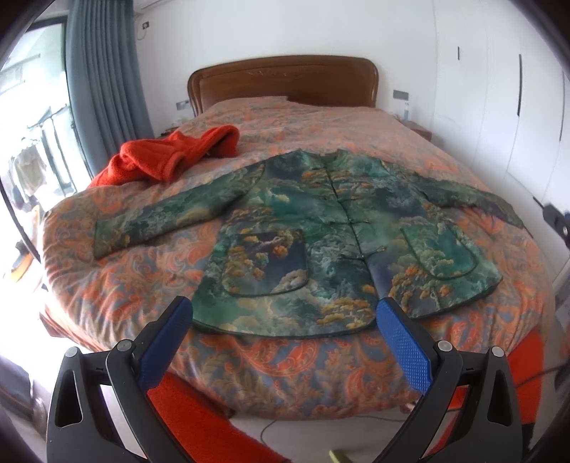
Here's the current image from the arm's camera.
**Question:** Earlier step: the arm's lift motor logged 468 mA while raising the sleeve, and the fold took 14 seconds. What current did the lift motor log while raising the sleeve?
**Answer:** 468 mA

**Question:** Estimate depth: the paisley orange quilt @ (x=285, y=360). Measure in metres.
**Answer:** ~0.26 m.

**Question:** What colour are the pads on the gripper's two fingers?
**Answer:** The finger pads are blue.

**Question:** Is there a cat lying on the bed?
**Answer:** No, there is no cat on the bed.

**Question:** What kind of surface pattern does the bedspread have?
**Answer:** The bedspread has a busy, swirling printed pattern.

